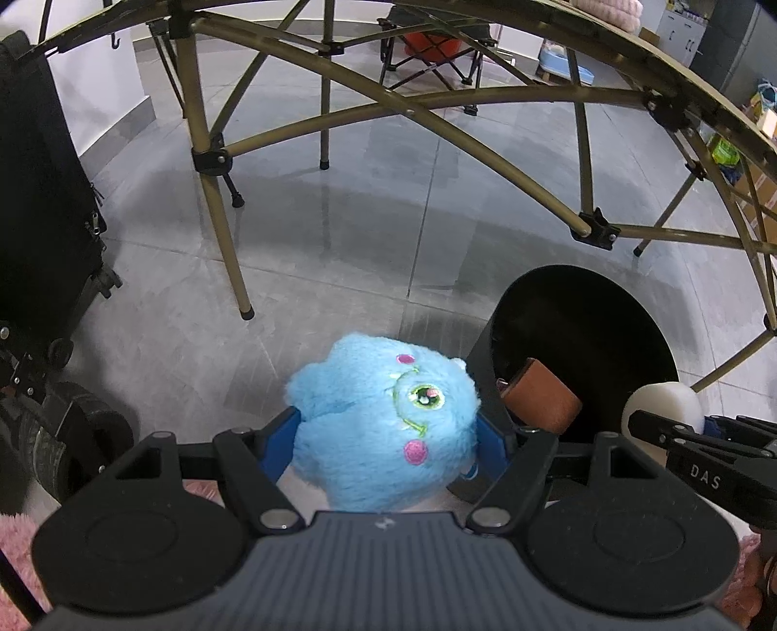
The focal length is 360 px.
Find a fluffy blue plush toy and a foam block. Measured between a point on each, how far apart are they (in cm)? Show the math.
Fluffy blue plush toy: at (384, 418), depth ~ 12.1 cm
Foam block: at (663, 403), depth ~ 17.9 cm
Gap in the image plane ~ 17.9 cm
Depth gap = 17.9 - 12.1 = 5.8 cm
Straight-line distance = sqrt(gap in the image plane**2 + depth gap**2) = sqrt(17.9**2 + 5.8**2) = 18.8 cm
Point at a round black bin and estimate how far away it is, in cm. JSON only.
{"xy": [583, 350], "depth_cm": 39.1}
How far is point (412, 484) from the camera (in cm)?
11.5
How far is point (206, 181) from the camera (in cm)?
32.7
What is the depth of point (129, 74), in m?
0.679
